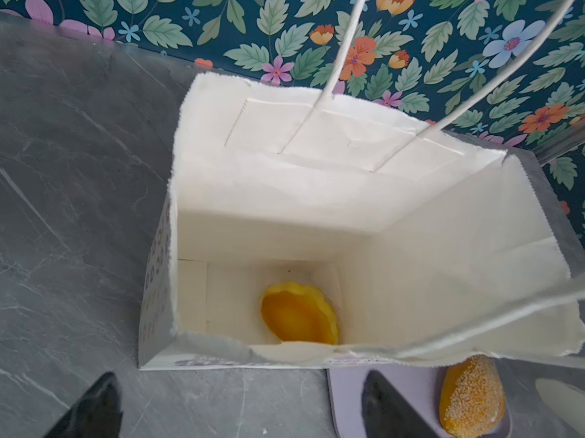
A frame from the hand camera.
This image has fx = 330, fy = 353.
pixel (299, 425) range from camera: 37.5cm
pixel (125, 97) range from camera: 43.3cm
pixel (335, 404) range from camera: 39.8cm
pixel (287, 9) range from camera: 49.5cm
pixel (46, 253) range from camera: 31.8cm
